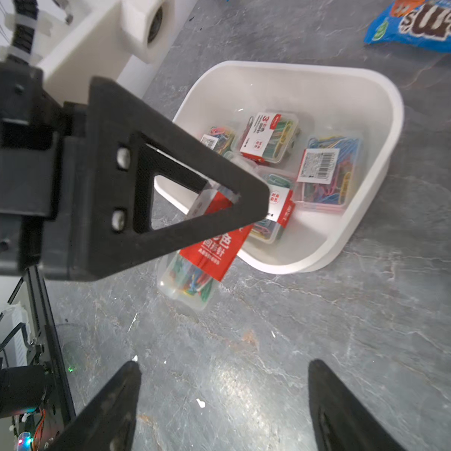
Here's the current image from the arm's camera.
Q: What's the distance between the gripper's fingertips and the white storage box at (x=338, y=99)? I need it in centimeters.
A: 21.9
